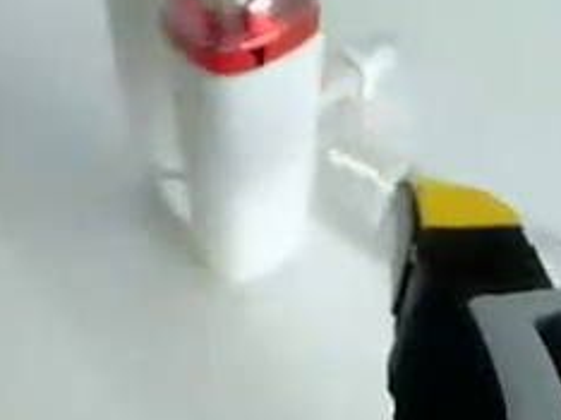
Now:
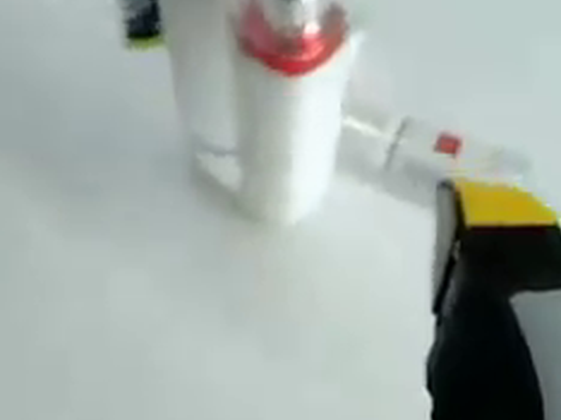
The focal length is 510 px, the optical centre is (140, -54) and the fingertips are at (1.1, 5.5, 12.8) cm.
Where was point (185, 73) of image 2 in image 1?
[130, 67]
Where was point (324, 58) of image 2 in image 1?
[282, 49]
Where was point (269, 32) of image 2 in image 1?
[200, 1]
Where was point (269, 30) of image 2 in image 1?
out of view
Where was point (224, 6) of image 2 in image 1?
out of view
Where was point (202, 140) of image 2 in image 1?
[157, 160]
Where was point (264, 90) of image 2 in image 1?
[198, 82]
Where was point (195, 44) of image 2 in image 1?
[130, 23]
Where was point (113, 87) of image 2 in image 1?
[90, 95]
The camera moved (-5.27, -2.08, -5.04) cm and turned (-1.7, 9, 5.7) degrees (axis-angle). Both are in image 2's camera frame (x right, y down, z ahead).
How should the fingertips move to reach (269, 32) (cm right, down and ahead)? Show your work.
Match in image 1: (200, 1)
Lens distortion: small
Corrected for the turn = (200, 1) rotated by (1.7, -9, -5.7) degrees = (124, -17)
Parallax in x = 124 - 269 = -145 px
Pixels from centre = 124 - 140 = -16 px
Depth = (focal length × move right - pixels from centre × move ahead) / parallax = (510 × (-5.27) - (-16) × (-5.04)) / (-145) = (-2687.7 - 80.64) / (-145) = -2768.34 / (-145) = 19.1 cm
Right of the camera ≈ 5.0 cm
Down from the camera ≈ 3.3 cm
Offset = (right, down, depth) - fingertips = (5.0, 3.3, 19.1) - (1.1, 5.5, 12.8) = (3.9, -2.2, 6.3) cm
If I closed now, would that point be between the fingertips? no
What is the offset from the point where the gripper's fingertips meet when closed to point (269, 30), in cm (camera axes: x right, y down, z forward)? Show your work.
Match in image 1: out of view, so can't triangulate
Depth by eye ≈ 18.7 cm
Right of the camera ≈ 4.9 cm
Down from the camera ≈ 3.2 cm
Offset = (right, down, depth) - fingertips = (4.9, 3.2, 18.7) - (1.1, 5.5, 12.8) = (3.8, -2.3, 5.9) cm
If I closed now, would that point be between the fingertips? no
